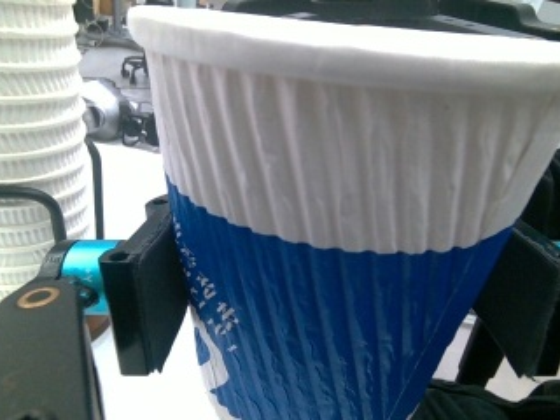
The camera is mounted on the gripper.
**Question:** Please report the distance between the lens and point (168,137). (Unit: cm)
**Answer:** 6.5 cm

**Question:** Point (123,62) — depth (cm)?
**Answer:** 301.6 cm

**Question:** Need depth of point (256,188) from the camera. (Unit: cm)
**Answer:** 5.7 cm

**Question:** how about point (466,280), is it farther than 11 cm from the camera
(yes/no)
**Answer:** No

